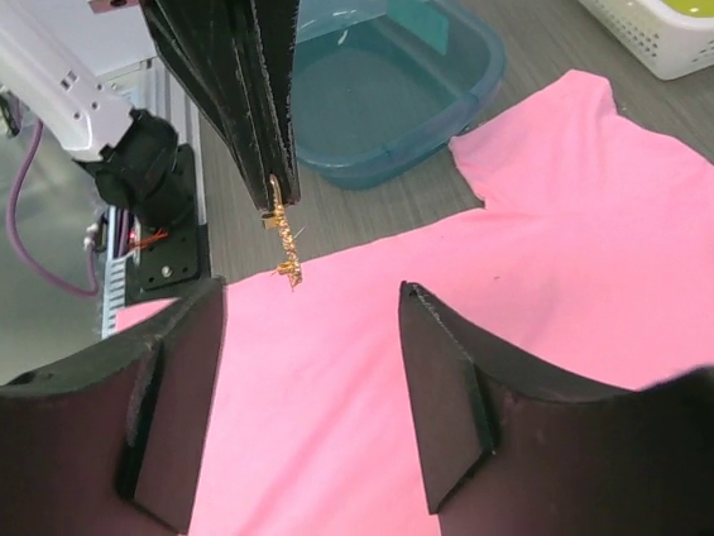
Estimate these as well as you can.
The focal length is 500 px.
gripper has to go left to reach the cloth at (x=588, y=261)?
No
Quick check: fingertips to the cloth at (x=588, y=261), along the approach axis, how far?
18.4 centimeters
